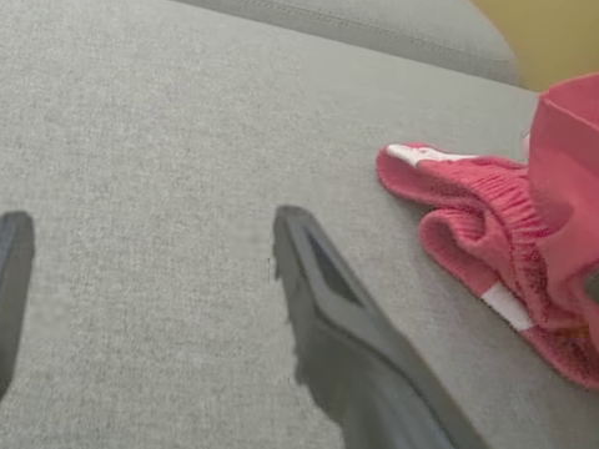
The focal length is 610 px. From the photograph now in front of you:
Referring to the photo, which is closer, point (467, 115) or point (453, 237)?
point (453, 237)

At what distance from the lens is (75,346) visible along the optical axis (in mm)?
187

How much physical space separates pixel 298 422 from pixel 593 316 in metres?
0.108

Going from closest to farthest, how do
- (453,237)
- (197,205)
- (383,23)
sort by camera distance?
(197,205)
(453,237)
(383,23)

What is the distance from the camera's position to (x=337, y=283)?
91 mm

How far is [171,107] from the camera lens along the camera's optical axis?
0.982 ft

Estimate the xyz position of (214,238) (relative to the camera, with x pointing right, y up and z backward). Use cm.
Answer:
(-3.4, -0.6, -24.4)

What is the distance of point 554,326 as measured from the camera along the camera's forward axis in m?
0.261

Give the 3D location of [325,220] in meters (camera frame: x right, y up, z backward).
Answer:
(0.010, 0.002, -0.279)

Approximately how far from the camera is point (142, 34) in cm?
35.9

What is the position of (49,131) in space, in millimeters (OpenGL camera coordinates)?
(-108, 40, -250)

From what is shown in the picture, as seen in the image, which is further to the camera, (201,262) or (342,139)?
(342,139)

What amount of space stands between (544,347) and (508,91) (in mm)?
300

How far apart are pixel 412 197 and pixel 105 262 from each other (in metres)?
0.156

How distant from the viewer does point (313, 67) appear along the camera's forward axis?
16.15 inches

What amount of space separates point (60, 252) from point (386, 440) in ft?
0.540

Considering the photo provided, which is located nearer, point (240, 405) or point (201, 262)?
point (240, 405)

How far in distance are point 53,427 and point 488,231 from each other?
181 millimetres

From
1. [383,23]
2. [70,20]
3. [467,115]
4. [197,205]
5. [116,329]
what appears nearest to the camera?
[116,329]

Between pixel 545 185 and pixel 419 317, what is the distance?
68mm

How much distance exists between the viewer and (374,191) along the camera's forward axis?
31.3cm

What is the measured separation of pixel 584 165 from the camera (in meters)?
0.225

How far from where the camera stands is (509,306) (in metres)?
0.276
